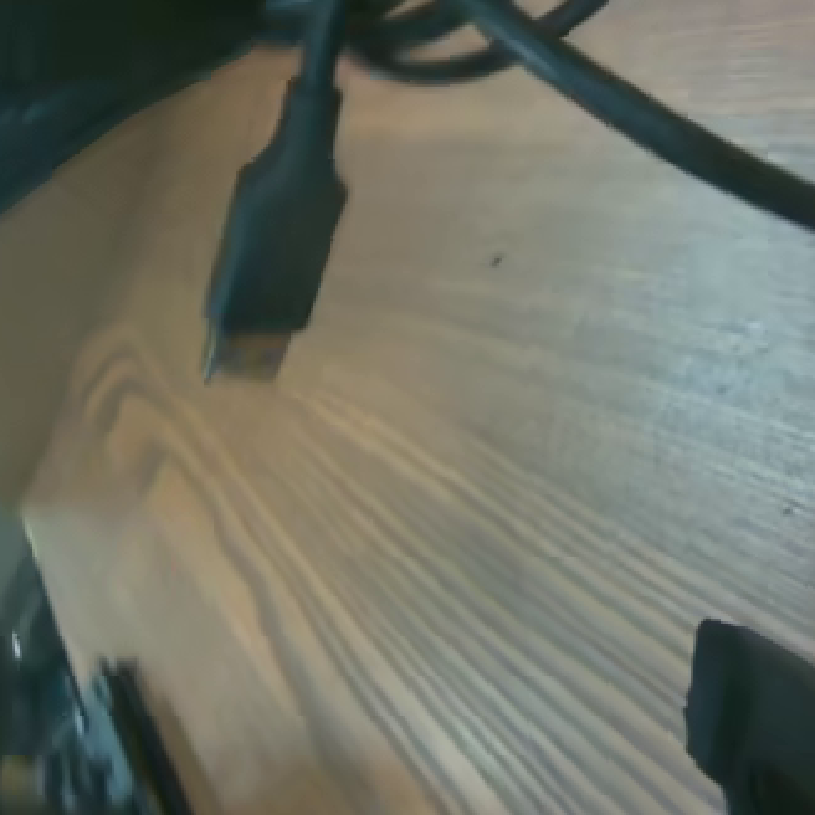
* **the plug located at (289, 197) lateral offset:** left: 1.1 centimeters
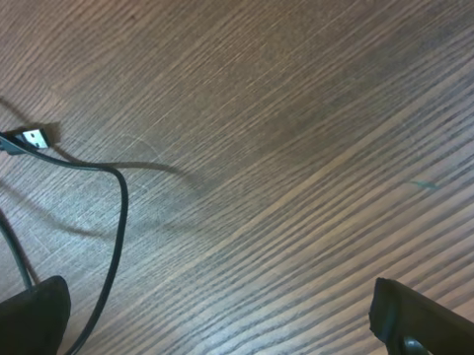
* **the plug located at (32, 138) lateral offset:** left: 11.8 centimeters
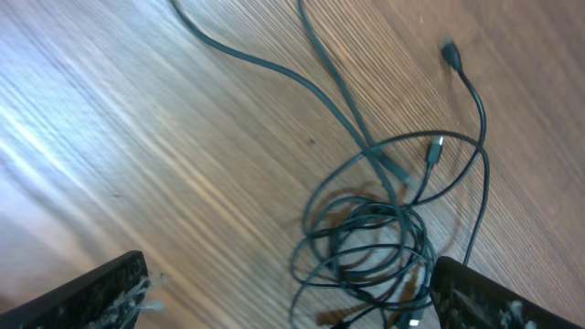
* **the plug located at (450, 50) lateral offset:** right: 12.2 centimeters
